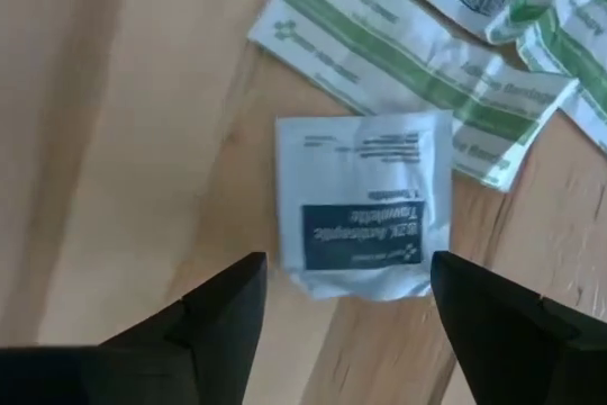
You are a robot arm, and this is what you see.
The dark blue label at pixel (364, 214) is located 1.5cm from the end effector's fingertips.
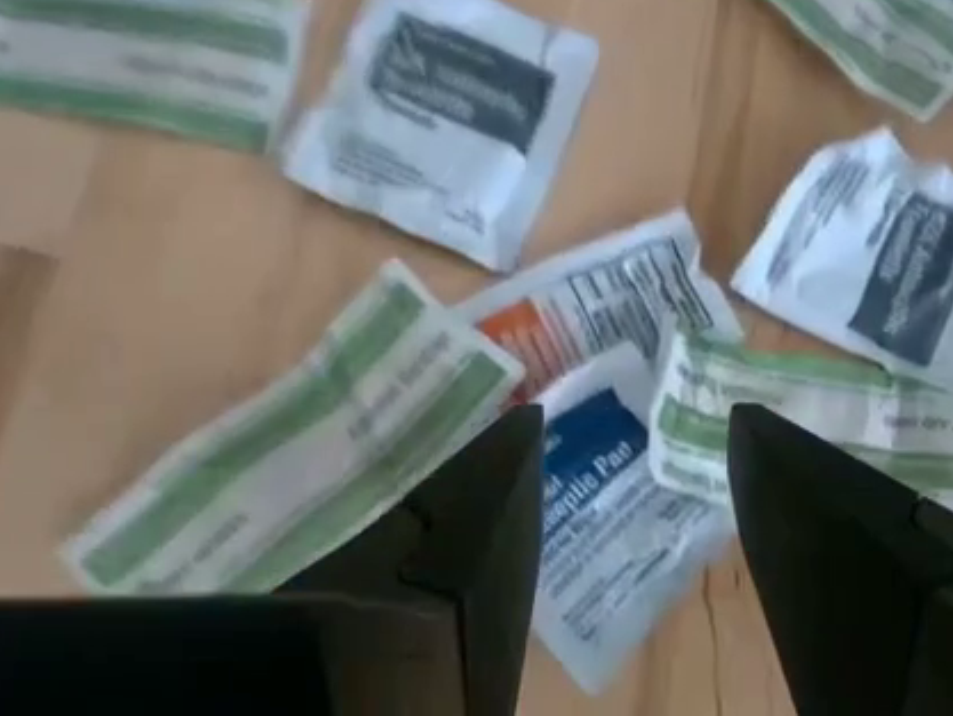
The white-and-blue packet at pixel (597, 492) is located 3.6cm from the end effector's fingertips.
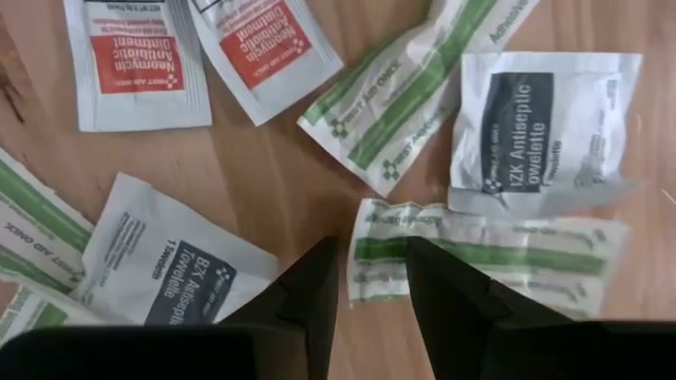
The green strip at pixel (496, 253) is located 4.1cm from the end effector's fingertips.
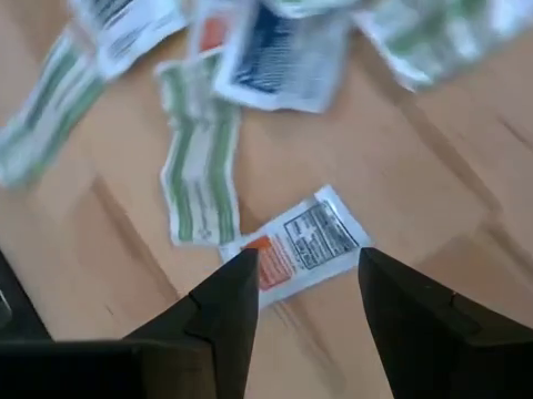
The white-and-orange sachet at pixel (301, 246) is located 3.3cm from the end effector's fingertips.
